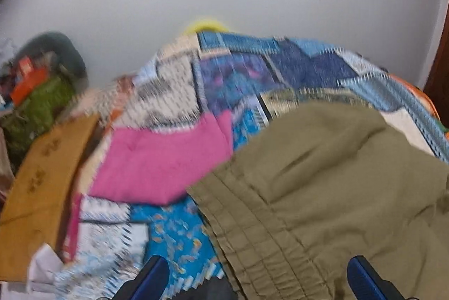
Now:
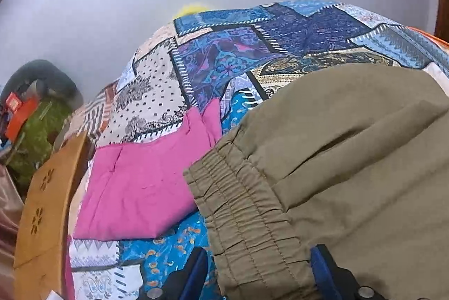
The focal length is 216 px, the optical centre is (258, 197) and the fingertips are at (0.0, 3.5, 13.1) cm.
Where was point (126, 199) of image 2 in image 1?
[141, 172]
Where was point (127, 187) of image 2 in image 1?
[144, 164]
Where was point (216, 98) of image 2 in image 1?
[229, 111]
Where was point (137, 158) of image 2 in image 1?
[154, 143]
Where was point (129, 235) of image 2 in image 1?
[141, 200]
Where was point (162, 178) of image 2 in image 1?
[176, 162]
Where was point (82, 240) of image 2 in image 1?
[96, 198]
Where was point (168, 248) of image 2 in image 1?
[174, 215]
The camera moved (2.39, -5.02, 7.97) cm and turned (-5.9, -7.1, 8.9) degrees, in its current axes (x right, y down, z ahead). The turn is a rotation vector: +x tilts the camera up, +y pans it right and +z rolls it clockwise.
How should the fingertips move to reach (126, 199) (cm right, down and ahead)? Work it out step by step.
Same point in image 1: (141, 172)
Lens distortion: too large to triangulate
Estimated depth ≈ 25.1 cm
Right of the camera ≈ -17.7 cm
Down from the camera ≈ 0.3 cm
From the fingertips = (right, down, depth) - fingertips = (-17.7, 0.3, 25.1) - (0.0, 3.5, 13.1) = (-17.7, -3.2, 12.0) cm
Between the fingers? no
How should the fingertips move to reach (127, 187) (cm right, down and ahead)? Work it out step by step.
Same point in image 1: (144, 164)
Lens distortion: too large to triangulate
Estimated depth ≈ 26.2 cm
Right of the camera ≈ -18.2 cm
Down from the camera ≈ -1.4 cm
From the fingertips = (right, down, depth) - fingertips = (-18.2, -1.4, 26.2) - (0.0, 3.5, 13.1) = (-18.2, -4.9, 13.1) cm
Between the fingers? no
